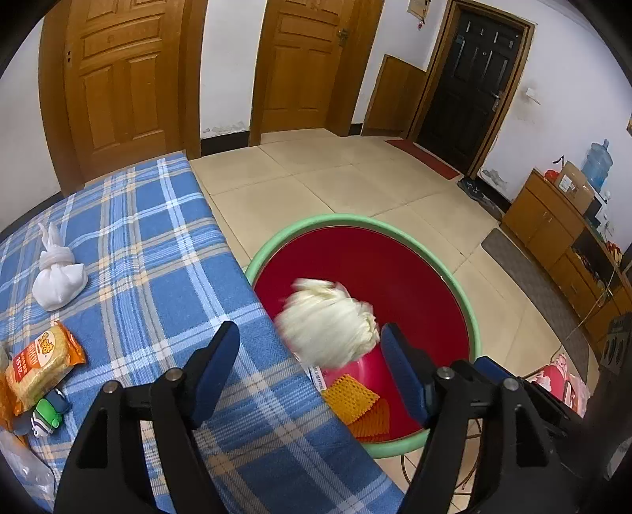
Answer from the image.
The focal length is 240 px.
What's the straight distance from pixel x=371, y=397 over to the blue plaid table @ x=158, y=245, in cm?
36 cm.
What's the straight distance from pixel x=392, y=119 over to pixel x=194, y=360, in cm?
273 cm.
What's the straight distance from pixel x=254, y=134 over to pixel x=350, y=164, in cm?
71 cm.
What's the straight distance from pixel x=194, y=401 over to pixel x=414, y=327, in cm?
30 cm.
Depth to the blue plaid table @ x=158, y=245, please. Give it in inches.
7 in.
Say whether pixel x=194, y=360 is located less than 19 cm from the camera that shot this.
Yep.
